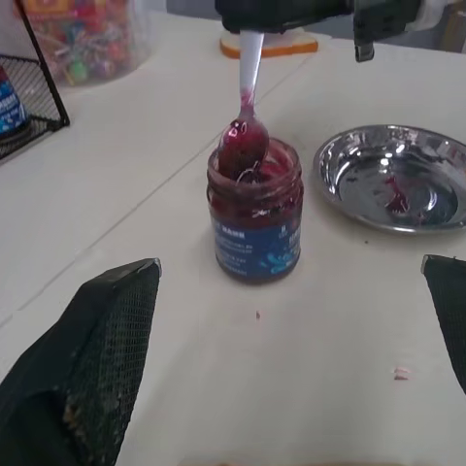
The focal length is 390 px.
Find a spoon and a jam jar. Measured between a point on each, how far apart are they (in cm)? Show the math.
Spoon: at (245, 141), depth ~ 20.3 cm
Jam jar: at (255, 213), depth ~ 21.6 cm
Offset across the image ~ 3.8 cm
Depth offset = 21.6 - 20.3 = 1.3 cm
Total distance = sqrt(offset across the image**2 + depth offset**2) = sqrt(3.8**2 + 1.3**2) = 4.0 cm
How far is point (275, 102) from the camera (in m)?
0.45
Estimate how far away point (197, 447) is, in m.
0.18
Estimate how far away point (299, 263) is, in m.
0.27
